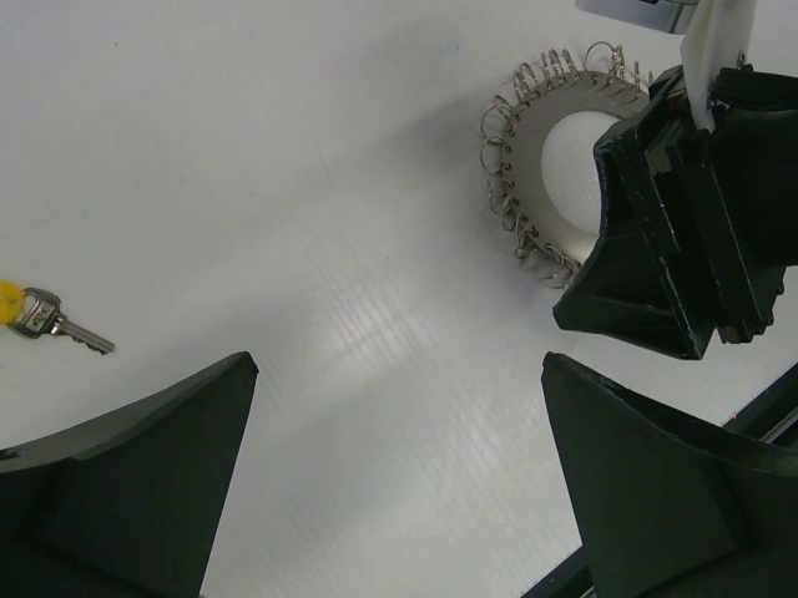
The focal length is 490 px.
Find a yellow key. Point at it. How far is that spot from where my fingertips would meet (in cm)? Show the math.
Where the fingertips would meet: pixel (396, 363), depth ~ 14.9 cm
Yellow key: pixel (13, 298), depth ~ 24.0 cm
Forward = object depth - fingertip depth = 24.0 - 14.9 = 9.1 cm
Right of the fingertips ~ -19.1 cm
Down from the fingertips ~ -2.1 cm
Total distance = sqrt(forward**2 + right**2 + down**2) = sqrt(9.1**2 + (-19.1)**2 + (-2.1)**2) = 21.3 cm
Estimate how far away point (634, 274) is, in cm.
21.0
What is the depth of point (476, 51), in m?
0.307
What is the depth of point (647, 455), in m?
0.087
